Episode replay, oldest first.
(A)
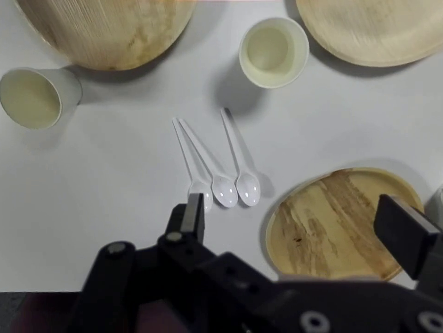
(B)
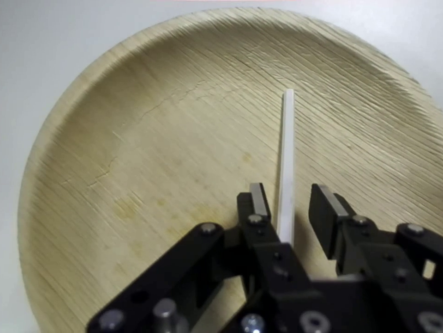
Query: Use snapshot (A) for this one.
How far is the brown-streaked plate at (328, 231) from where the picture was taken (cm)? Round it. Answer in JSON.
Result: {"estimate_cm": 55}
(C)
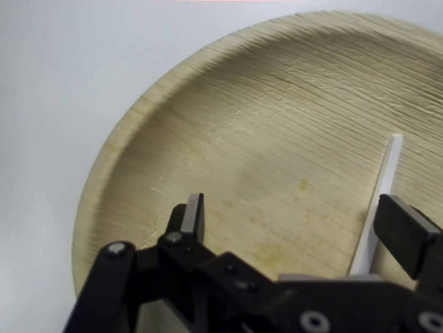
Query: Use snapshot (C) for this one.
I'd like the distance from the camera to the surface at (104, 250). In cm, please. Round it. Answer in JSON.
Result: {"estimate_cm": 11}
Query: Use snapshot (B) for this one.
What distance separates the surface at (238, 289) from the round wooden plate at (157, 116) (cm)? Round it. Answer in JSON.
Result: {"estimate_cm": 11}
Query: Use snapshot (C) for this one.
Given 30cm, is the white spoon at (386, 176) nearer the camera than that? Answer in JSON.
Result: {"estimate": true}
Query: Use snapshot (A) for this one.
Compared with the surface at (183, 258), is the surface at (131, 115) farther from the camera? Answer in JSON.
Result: {"estimate": true}
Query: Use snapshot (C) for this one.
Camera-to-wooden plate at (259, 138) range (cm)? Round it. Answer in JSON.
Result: {"estimate_cm": 18}
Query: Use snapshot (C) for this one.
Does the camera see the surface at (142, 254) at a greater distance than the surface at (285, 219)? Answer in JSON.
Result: {"estimate": false}
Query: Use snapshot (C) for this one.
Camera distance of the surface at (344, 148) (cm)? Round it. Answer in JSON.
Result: {"estimate_cm": 17}
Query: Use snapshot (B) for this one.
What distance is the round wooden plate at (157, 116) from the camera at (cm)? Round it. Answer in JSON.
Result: {"estimate_cm": 20}
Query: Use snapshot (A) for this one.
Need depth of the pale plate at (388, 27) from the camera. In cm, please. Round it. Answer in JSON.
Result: {"estimate_cm": 43}
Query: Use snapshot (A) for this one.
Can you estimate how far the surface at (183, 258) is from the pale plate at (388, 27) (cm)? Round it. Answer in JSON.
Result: {"estimate_cm": 45}
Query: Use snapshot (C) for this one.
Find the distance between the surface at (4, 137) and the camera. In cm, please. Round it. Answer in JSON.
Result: {"estimate_cm": 20}
